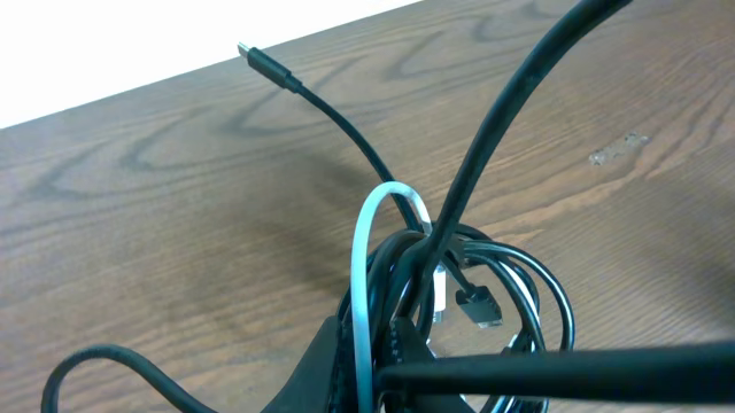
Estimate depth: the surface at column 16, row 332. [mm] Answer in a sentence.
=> The depth of the surface at column 16, row 332 is 319 millimeters.
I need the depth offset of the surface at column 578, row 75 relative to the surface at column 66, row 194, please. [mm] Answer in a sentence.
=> Relative to the camera, the surface at column 578, row 75 is deeper than the surface at column 66, row 194 by 92 millimeters.
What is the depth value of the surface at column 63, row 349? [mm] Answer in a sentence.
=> The distance between the lens and the surface at column 63, row 349 is 314 millimeters.
